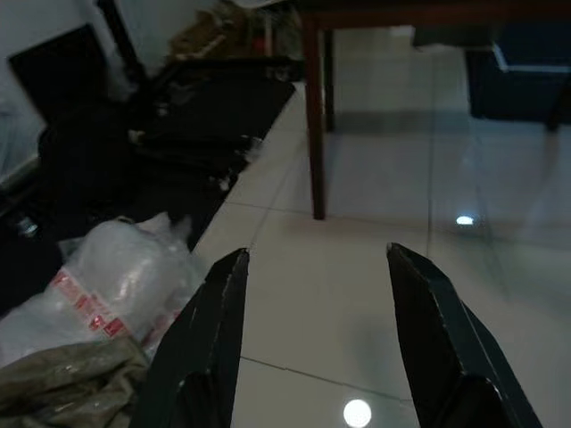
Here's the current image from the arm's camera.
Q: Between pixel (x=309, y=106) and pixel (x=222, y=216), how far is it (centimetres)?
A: Roughly 48.2 cm.
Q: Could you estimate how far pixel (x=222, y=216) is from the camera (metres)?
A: Roughly 1.205 m.
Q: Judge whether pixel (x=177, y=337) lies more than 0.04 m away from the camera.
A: Yes.
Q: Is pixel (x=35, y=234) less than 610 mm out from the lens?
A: No.
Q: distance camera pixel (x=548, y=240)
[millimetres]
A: Maybe 1009 mm.
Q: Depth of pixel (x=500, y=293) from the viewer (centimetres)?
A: It's roughly 89.3 cm from the lens.
